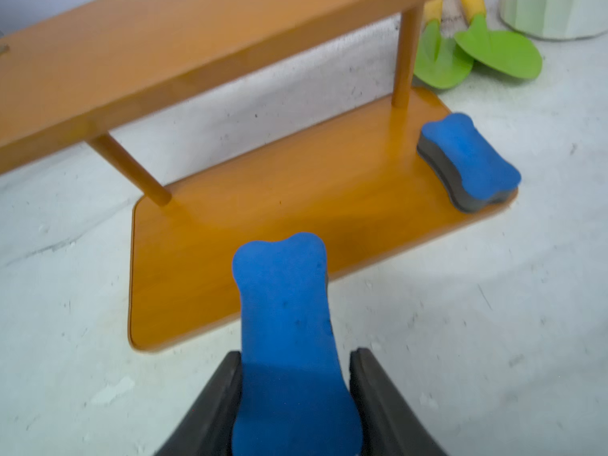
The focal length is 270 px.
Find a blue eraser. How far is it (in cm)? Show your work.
Location: (481, 178)
Edge pixels: (428, 122), (499, 202)
Span in pixels = √((499 − 428)² + (202 − 122)²) = 107 px
Physical span ≈ 7.2 cm
Depth = focal length × physical span ÷ span in pixels = 270 × 7.2 ÷ 107 = 18.2 cm
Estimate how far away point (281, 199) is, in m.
0.23
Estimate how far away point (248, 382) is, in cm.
8.2
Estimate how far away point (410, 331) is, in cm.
17.0
